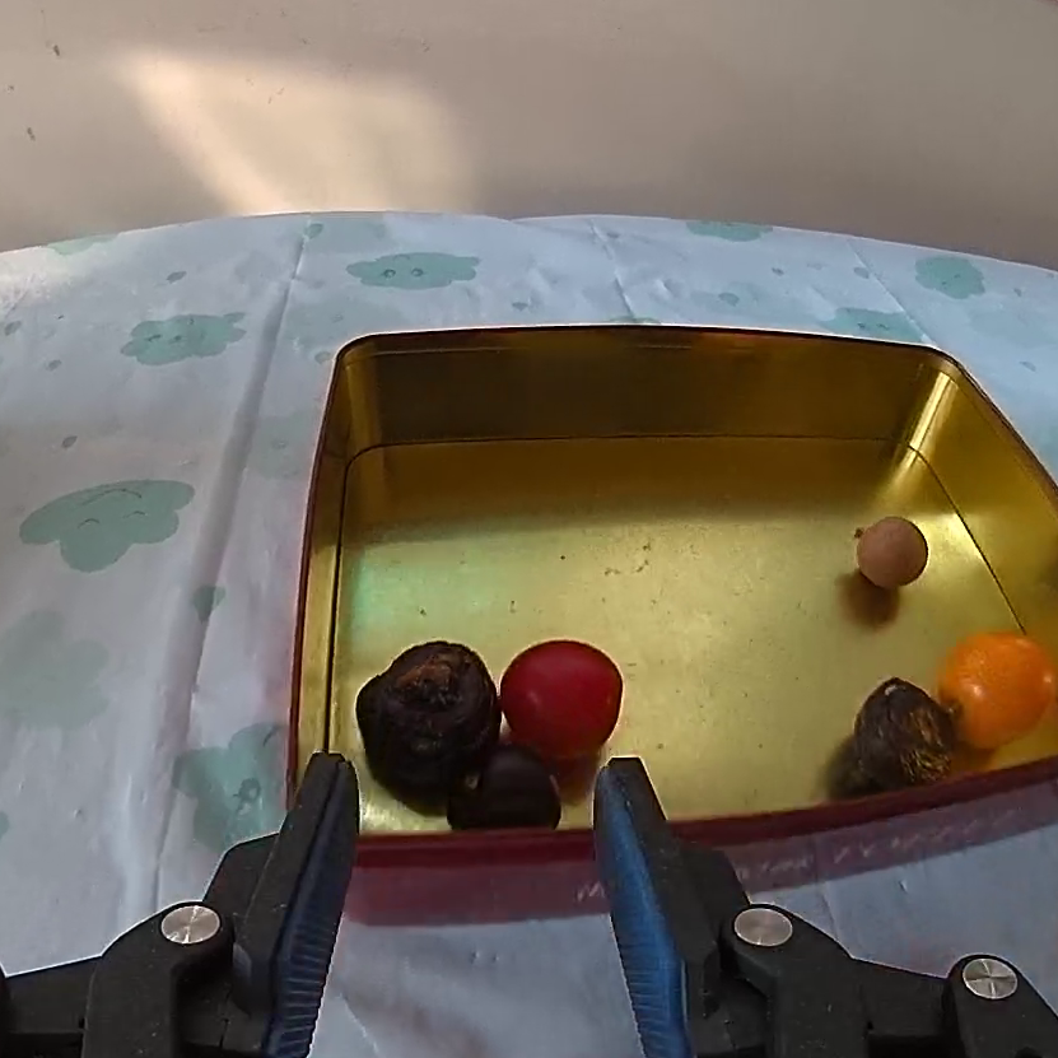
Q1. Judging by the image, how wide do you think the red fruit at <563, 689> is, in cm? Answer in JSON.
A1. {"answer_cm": 3.0}

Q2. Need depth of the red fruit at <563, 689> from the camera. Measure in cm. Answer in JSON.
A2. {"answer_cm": 18.9}

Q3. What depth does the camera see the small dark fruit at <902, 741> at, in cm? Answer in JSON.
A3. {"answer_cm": 17.9}

